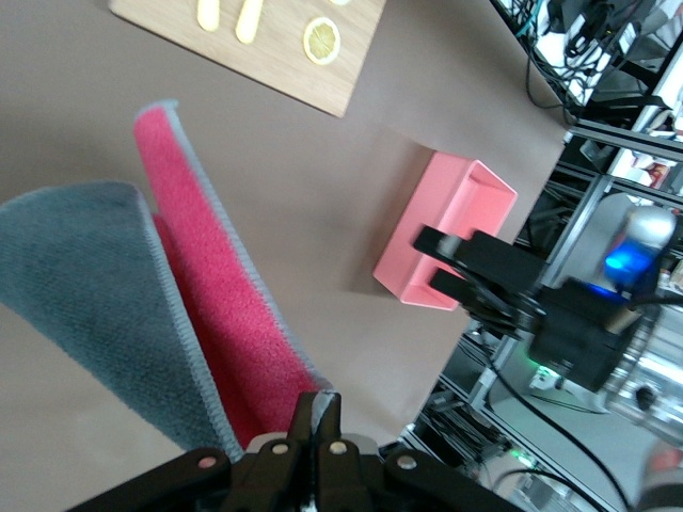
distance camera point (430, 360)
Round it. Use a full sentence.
In this image, the depth of point (430, 360) is roughly 137 cm.
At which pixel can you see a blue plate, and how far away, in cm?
I can't see the blue plate here.
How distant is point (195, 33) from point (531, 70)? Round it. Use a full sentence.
The actual distance between point (531, 70) and point (195, 33) is close to 81 cm.
